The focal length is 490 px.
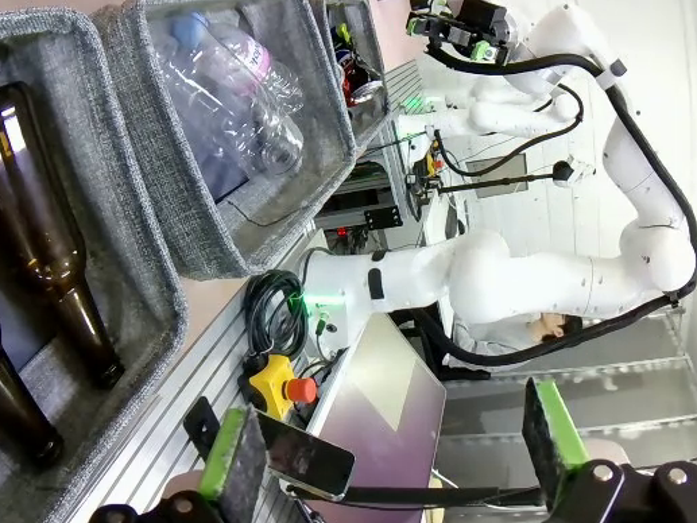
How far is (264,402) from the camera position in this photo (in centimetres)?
71.9

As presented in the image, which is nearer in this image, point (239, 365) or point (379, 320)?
point (239, 365)

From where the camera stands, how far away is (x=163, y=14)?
13.42 inches

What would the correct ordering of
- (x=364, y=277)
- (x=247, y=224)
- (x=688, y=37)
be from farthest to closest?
(x=688, y=37) > (x=364, y=277) > (x=247, y=224)

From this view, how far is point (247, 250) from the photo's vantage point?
40.2 cm

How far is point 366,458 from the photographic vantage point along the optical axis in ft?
2.902

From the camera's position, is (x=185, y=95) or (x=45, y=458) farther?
(x=185, y=95)

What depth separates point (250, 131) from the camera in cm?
46.5

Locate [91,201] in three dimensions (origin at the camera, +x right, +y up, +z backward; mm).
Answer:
(-159, 38, -273)

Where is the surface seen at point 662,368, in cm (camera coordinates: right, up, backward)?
(228.7, -77.1, -299.9)

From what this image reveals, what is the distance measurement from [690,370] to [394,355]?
2982 millimetres

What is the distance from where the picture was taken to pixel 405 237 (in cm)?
204.7

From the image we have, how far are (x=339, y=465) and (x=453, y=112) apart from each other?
5.157 feet

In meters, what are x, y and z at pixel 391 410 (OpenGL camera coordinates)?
(0.093, -0.326, -1.036)

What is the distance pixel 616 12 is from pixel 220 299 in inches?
128.83

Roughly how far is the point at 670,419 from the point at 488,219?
74.45 inches

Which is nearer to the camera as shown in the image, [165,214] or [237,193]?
[165,214]

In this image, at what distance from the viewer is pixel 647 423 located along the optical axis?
2610 mm

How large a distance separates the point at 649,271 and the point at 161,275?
688 mm

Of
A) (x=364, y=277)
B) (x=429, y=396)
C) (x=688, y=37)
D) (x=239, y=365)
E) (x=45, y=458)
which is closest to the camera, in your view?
(x=45, y=458)

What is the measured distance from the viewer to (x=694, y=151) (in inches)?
109.84

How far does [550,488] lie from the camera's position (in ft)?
0.329

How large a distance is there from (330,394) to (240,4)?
2.197ft
